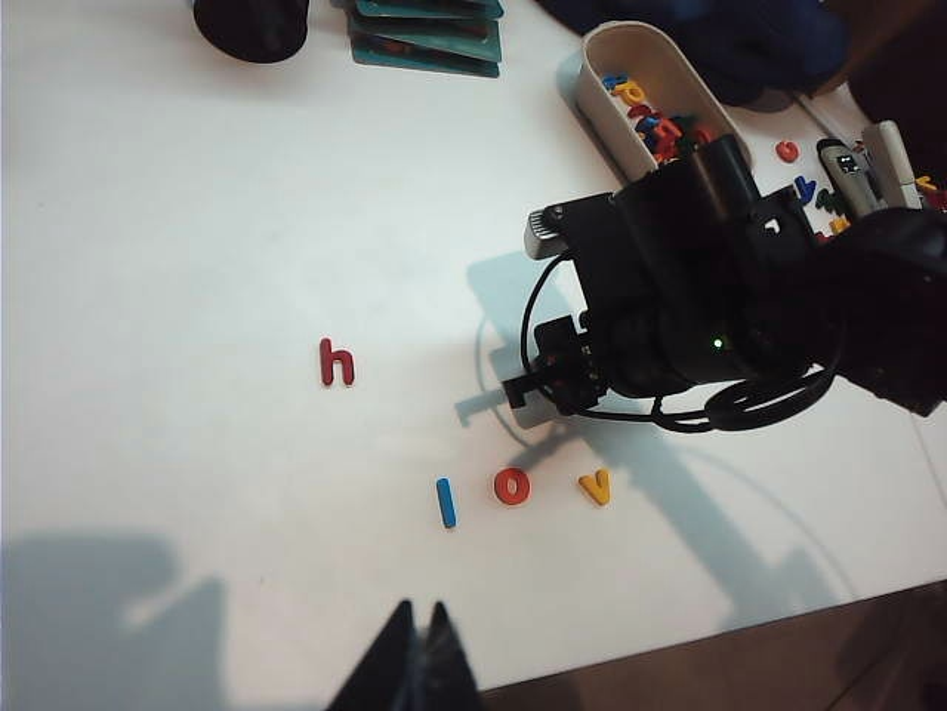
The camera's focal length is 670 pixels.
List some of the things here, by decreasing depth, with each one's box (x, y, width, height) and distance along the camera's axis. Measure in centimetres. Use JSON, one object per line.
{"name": "grey digital device", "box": [817, 139, 68, 80], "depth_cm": 69.8}
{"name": "dark blue cloth", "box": [539, 0, 310, 104], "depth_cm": 63.5}
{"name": "beige plastic container", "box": [576, 22, 176, 159], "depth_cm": 63.4}
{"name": "teal plastic packet", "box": [349, 13, 153, 49], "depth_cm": 59.1}
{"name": "teal plastic packet", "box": [351, 34, 148, 45], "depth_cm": 56.0}
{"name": "yellow letter v", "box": [579, 470, 31, 35], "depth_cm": 48.1}
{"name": "red letter o", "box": [494, 468, 36, 37], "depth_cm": 46.0}
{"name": "red letter h", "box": [320, 338, 35, 47], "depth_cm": 45.0}

